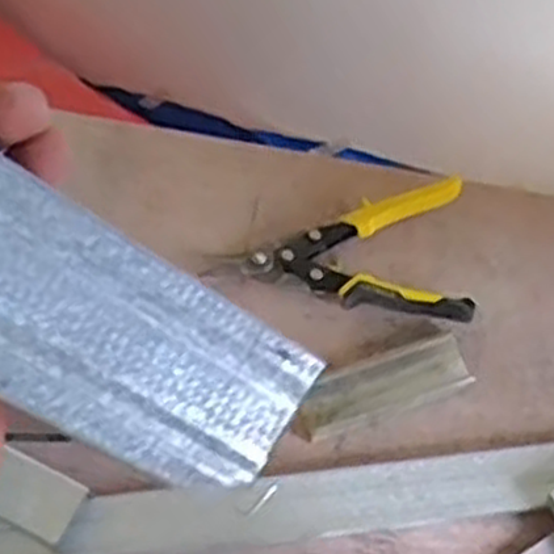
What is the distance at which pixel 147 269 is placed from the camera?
9.55 inches

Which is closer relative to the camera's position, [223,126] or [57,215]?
[57,215]

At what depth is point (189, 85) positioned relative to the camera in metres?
1.730

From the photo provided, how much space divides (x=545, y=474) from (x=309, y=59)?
1.008 m

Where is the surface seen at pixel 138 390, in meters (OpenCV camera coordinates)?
(-0.035, 0.029, 0.243)

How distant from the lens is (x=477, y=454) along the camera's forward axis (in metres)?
0.754

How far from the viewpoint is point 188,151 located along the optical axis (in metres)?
0.927

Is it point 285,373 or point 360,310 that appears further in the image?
point 360,310

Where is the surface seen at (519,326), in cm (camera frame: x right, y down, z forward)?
(21.1, 4.3, 82.7)

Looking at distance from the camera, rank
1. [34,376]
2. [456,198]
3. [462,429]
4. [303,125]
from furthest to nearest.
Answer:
1. [303,125]
2. [456,198]
3. [462,429]
4. [34,376]

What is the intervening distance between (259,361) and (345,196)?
26.20 inches

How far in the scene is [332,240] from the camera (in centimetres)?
86.3

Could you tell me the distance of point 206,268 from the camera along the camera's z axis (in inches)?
35.14

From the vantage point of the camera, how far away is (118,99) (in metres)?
1.789

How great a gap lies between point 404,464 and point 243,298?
0.206 metres

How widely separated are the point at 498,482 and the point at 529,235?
0.230 meters

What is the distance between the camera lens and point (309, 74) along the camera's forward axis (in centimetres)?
162.1

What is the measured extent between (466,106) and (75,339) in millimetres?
1458

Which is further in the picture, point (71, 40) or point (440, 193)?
point (71, 40)

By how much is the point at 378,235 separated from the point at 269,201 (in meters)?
0.111

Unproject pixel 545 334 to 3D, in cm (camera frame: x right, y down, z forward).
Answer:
(23.4, 4.9, 82.4)

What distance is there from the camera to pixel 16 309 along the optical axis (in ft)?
0.764

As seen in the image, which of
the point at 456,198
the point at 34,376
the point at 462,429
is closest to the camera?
the point at 34,376
